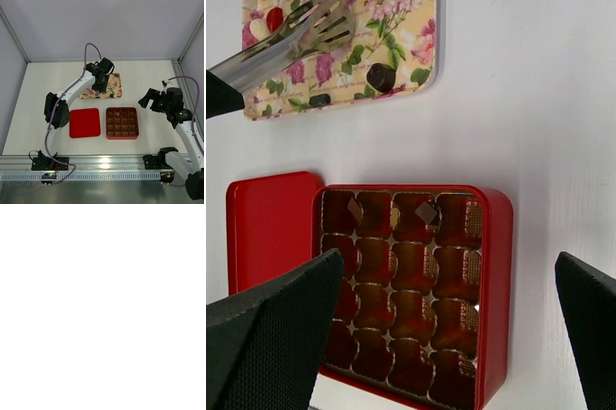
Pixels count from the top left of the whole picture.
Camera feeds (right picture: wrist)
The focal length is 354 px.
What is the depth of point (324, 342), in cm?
13.1
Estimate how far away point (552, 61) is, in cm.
28.6
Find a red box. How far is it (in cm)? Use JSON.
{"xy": [495, 271], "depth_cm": 26.9}
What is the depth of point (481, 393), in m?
0.259
